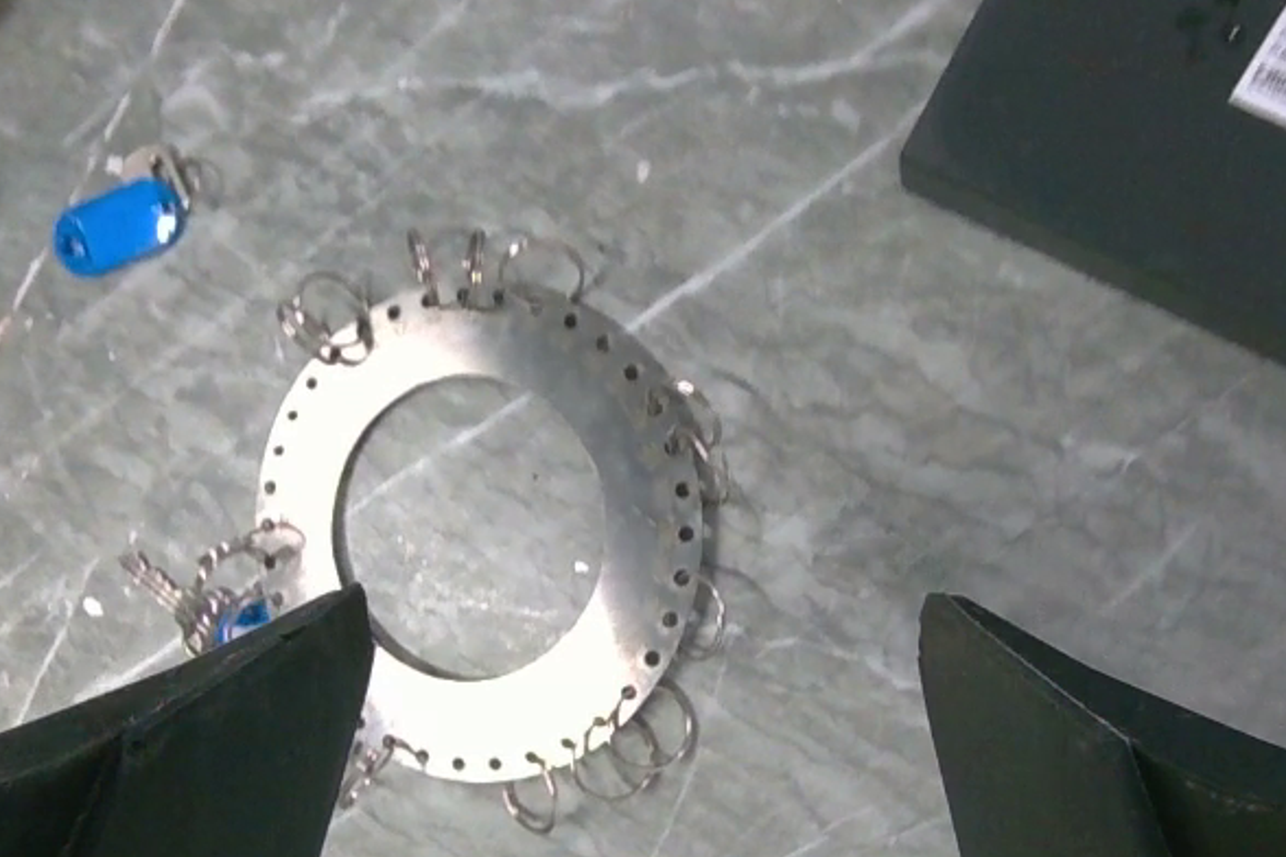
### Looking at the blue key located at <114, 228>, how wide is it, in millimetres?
23 millimetres

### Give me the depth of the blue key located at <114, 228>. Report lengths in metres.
0.297 metres

